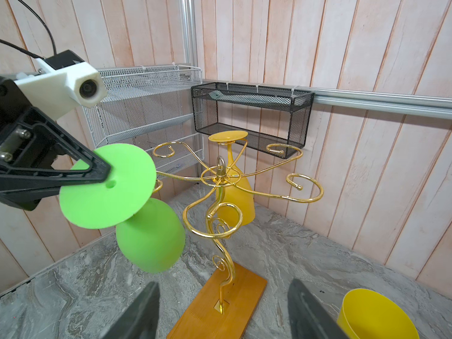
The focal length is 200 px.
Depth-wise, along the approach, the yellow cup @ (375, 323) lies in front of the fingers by 0.119 metres.
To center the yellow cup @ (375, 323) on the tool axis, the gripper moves 0.230 metres right and 0.231 metres down.
